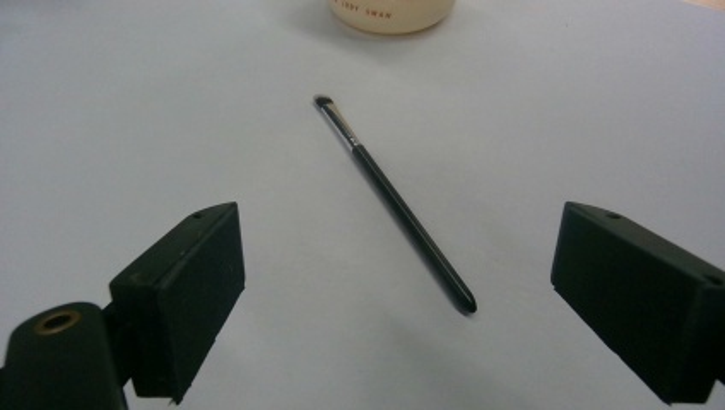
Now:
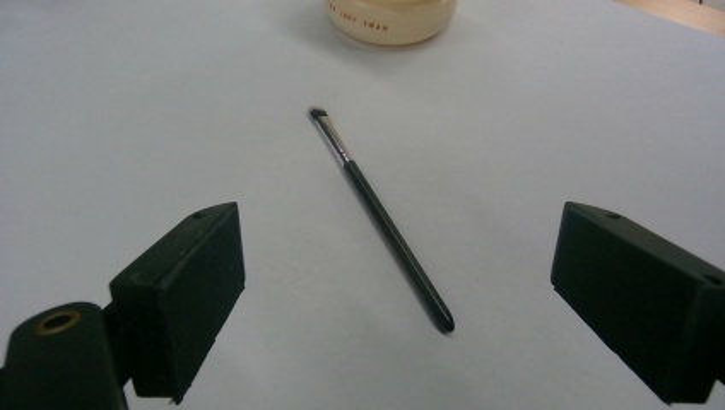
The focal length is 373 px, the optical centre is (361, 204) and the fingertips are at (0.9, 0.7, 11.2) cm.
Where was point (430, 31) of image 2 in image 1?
[433, 18]
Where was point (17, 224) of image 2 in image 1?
[19, 222]
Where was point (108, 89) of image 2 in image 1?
[110, 86]
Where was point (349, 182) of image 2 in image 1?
[359, 166]
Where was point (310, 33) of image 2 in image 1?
[313, 25]
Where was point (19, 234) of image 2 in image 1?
[21, 232]
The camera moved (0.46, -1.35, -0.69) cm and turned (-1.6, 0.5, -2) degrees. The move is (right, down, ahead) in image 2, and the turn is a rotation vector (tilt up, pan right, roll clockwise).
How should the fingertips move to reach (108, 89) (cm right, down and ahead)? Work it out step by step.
In image 1: (110, 86)
Lens distortion: small
Corrected for the turn = (110, 86) rotated by (1.6, -0.5, 2) degrees = (107, 65)
Shift in y = 65 − 89 = -24 px
Pixels from centre = 65 − 204 = -139 px
Depth = (focal length × move down − pixels from centre × move ahead) / shift = (373 × (-1.35) − (-139) × (-0.69)) / (-24) = (-503.55 − 95.91) / (-24) = -599.46 / (-24) = 25.0 cm
Right of the camera ≈ -17.2 cm
Down from the camera ≈ -7.8 cm
From the fingertips = (right, down, depth) − fingertips = (-17.2, -7.8, 25.0) − (0.9, 0.7, 11.2) = (-18.1, -8.5, 13.8) cm
Between the fingers? no
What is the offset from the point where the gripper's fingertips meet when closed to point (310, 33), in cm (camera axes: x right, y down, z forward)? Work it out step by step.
In image 1: (313, 25)
Lens distortion: small
Corrected for the turn = (313, 25) rotated by (1.6, -0.5, 2) degrees = (316, 10)
Shift in y = 10 − 33 = -23 px
Pixels from centre = 10 − 204 = -194 px
Depth = (focal length × move down − pixels from centre × move ahead) / shift = (373 × (-1.35) − (-194) × (-0.69)) / (-23) = (-503.55 − 133.86) / (-23) = -637.41 / (-23) = 27.7 cm
Right of the camera = (x − centre x) × depth / focal length = (310 − 361) × 27.7 / 373 = -3.8 cm
Down from the camera = (y − centre y) × depth / focal length = (33 − 204) × 27.7 / 373 = -12.7 cm
From the fingertips = (right, down, depth) − fingertips = (-3.8, -12.7, 27.7) − (0.9, 0.7, 11.2) = (-4.7, -13.4, 16.5) cm
Between the fingers? no
